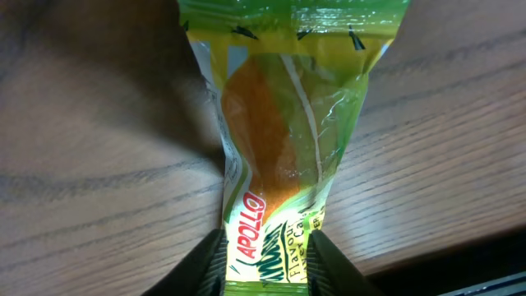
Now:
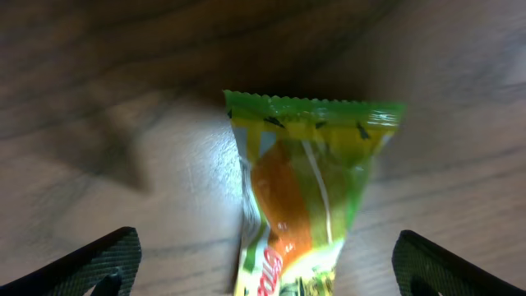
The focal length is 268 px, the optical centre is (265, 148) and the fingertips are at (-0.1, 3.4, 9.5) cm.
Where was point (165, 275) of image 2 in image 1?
[123, 207]
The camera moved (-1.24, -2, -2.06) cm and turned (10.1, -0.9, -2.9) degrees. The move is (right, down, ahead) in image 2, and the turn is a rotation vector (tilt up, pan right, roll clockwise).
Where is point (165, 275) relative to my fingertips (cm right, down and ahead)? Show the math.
Same point in image 1: (123, 207)
Lens distortion: small
Without the rotation = (123, 207) rotated by (-10.1, 0.9, 2.9) degrees = (117, 251)
Parallax in x = 117 − 165 = -48 px
Pixels from centre = 117 − 265 = -148 px
Depth = (focal length × move right − pixels from centre × move ahead) ÷ parallax = (268 × (-1.24) − (-148) × (-2.06)) ÷ (-48) = (-332.32 − 304.88) ÷ (-48) = -637.2 ÷ (-48) = 13.3 cm
Right of the camera = (x − centre x) × depth ÷ focal length = (165 − 265) × 13.3 ÷ 268 = -5.0 cm
Down from the camera = (y − centre y) × depth ÷ focal length = (275 − 148) × 13.3 ÷ 268 = 6.3 cm
From the fingertips = (right, down, depth) − fingertips = (-5.0, 6.3, 13.3) − (-0.1, 3.4, 9.5) = (-4.9, 2.9, 3.8) cm
If I closed now, would that point be between the fingertips? no
